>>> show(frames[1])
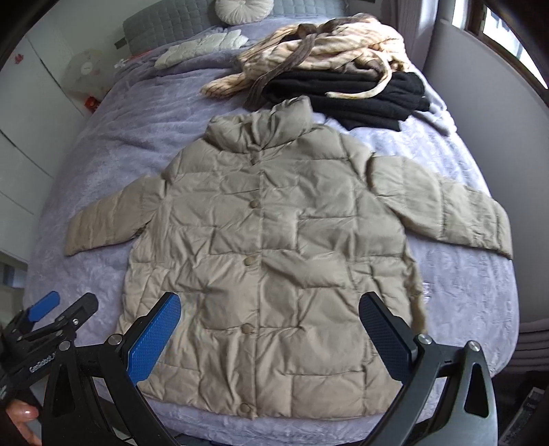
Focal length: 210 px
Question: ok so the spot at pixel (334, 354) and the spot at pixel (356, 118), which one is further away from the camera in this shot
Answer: spot at pixel (356, 118)

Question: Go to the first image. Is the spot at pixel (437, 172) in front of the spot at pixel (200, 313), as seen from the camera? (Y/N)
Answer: N

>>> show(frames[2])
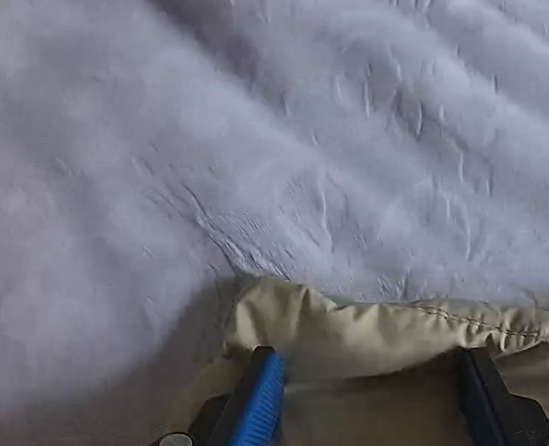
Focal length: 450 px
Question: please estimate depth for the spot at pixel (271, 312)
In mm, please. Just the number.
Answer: 129

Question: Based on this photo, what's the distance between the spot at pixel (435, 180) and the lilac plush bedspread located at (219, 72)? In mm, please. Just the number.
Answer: 111

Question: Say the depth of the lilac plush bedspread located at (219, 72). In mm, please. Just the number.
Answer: 201

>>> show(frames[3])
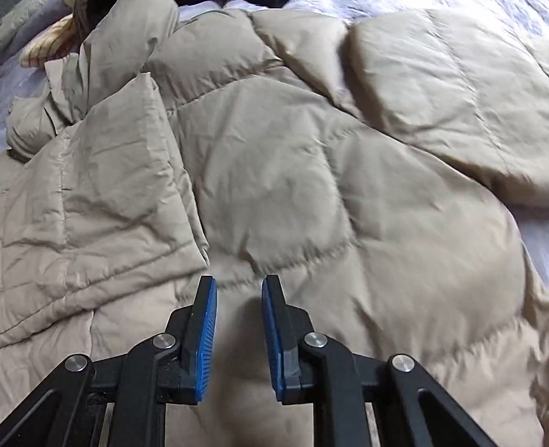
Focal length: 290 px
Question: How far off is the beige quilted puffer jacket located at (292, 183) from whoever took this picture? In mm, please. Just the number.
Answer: 138

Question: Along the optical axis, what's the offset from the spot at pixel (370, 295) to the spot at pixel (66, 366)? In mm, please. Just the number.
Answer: -58

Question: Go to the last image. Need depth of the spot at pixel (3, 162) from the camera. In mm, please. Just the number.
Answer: 195

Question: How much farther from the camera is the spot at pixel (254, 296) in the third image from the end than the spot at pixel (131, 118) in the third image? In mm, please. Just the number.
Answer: 148

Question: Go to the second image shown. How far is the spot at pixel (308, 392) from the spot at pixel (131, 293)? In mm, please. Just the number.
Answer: 76

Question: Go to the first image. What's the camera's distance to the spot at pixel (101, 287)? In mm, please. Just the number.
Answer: 372

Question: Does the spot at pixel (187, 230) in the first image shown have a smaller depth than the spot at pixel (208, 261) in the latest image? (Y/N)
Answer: N

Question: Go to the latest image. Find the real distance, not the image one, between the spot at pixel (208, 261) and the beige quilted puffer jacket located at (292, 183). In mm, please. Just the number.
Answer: 58

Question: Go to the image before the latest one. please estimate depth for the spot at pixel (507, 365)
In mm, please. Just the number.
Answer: 111

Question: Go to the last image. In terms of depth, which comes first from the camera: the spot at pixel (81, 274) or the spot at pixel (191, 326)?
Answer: spot at pixel (191, 326)

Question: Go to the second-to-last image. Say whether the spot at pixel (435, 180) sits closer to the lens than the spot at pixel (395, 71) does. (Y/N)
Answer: Y

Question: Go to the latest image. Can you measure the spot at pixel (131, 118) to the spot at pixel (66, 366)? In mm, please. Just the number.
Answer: 141

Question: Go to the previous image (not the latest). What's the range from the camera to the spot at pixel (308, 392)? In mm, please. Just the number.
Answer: 119

